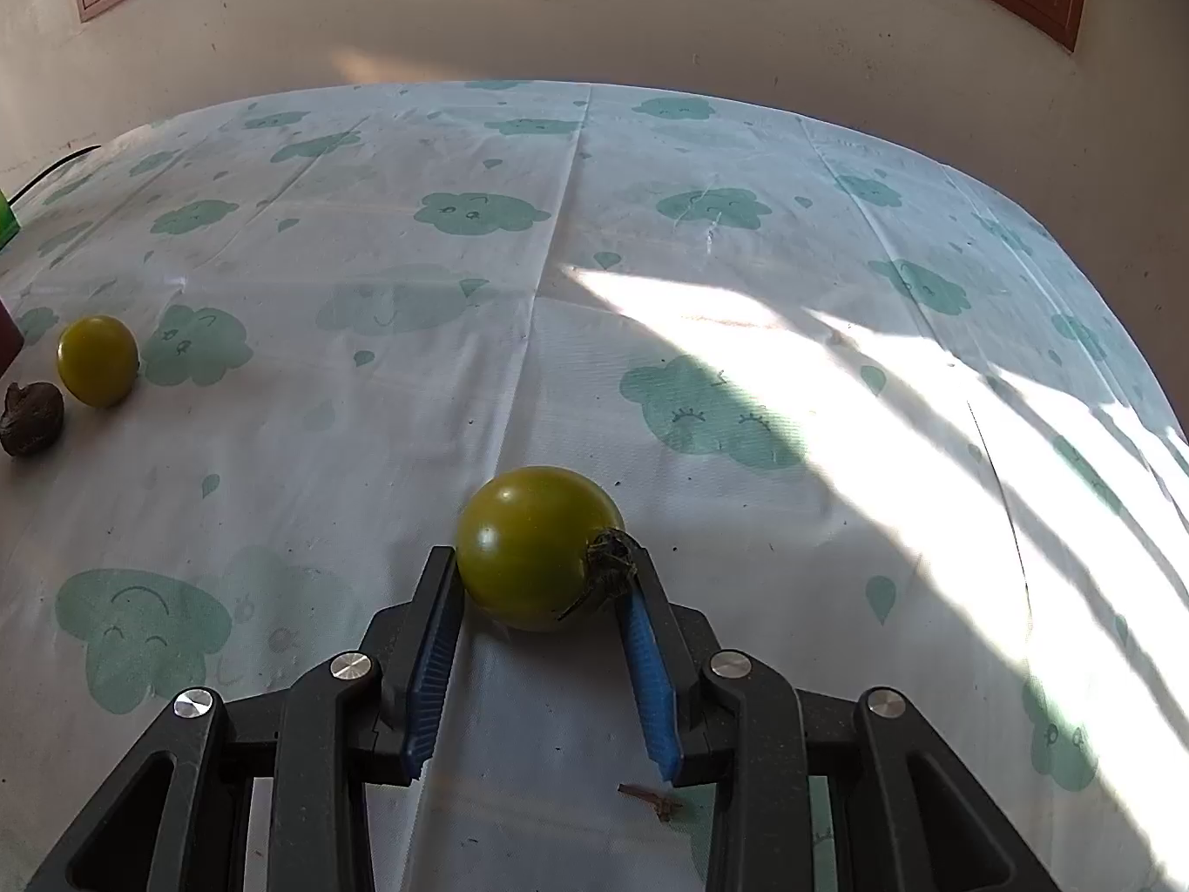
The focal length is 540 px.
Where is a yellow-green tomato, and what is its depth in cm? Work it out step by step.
Position in the image: (529, 526)
Endpoints: (488, 612), (570, 470)
Apparent size = √((570 − 488)² + (612 − 470)²) = 164 px
Physical size ≈ 3.4 cm
Distance from the camera = focal length × physical size / apparent size = 540 × 3.4 / 164 = 11.2 cm
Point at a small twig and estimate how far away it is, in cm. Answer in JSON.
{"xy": [664, 805], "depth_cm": 9.2}
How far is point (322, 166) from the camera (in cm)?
29.1
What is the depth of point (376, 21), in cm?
52.3
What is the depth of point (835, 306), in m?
0.20
